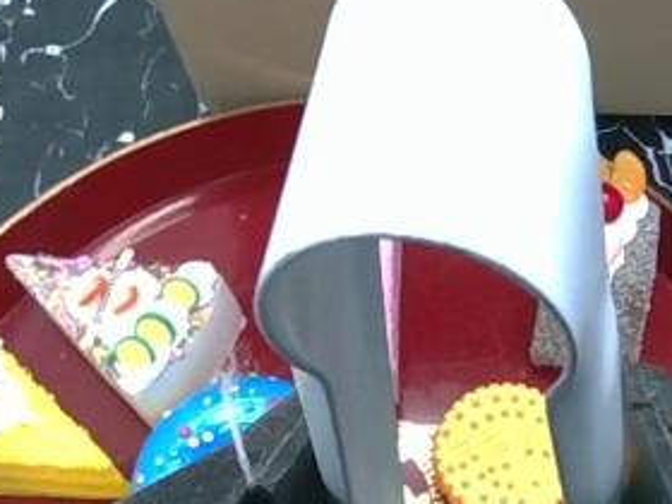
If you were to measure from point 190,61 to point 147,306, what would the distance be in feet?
0.34

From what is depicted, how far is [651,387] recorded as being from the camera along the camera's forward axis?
0.12 m

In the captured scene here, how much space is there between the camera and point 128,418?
35.8 cm

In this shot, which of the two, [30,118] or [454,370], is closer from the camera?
[454,370]

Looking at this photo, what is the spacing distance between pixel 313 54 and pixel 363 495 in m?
0.28

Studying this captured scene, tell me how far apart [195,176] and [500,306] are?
122 mm

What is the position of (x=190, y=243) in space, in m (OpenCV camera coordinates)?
(-0.050, -0.003, 0.394)

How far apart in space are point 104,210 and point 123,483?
0.345 ft

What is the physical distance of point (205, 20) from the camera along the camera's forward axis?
1.209ft

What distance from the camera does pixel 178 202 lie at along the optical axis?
40.1 cm

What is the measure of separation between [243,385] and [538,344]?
3.76 inches

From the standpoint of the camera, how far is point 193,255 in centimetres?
39.3

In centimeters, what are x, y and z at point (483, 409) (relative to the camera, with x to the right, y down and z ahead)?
(4.8, 5.1, 33.3)

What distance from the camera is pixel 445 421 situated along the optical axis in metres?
0.33

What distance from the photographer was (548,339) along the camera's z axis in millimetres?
335

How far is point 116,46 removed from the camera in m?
0.45

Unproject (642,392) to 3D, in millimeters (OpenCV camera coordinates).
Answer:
(37, 17, 122)

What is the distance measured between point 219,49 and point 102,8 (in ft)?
0.35

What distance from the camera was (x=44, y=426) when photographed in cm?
32.7
